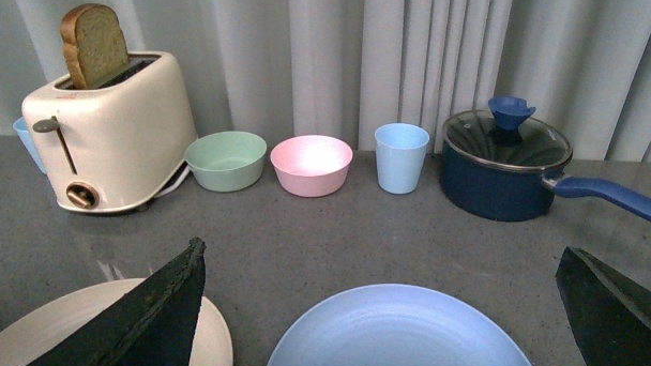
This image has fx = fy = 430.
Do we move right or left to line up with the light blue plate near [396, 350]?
right
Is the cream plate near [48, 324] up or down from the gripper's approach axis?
down
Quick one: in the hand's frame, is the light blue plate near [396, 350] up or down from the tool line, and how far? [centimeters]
27 down
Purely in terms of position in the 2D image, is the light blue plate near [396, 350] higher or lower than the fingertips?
lower
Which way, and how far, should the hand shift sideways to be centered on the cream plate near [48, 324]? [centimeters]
28 to the left
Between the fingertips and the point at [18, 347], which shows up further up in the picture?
the fingertips
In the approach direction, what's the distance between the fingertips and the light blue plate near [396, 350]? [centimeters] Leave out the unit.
17
